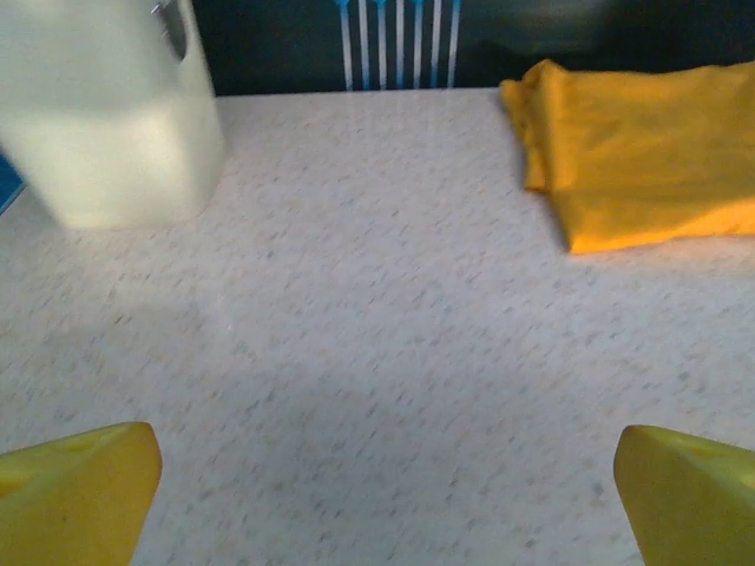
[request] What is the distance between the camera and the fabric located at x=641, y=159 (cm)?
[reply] approximately 34.6 centimeters
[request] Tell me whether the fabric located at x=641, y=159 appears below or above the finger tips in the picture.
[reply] above
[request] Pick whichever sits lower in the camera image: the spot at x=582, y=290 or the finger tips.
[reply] the finger tips
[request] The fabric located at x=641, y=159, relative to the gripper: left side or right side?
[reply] right
